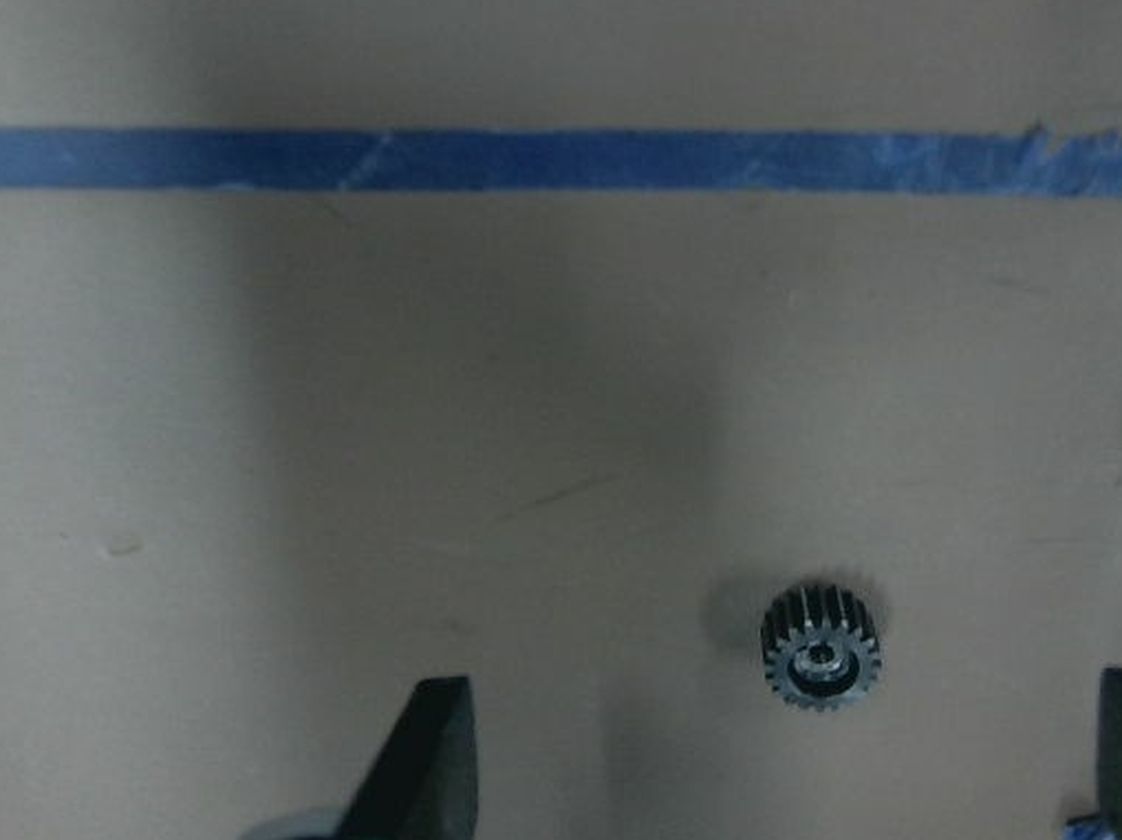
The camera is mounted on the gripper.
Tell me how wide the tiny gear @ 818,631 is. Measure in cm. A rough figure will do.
I'd estimate 2 cm.
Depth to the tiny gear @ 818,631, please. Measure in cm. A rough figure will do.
It's roughly 19 cm from the lens.
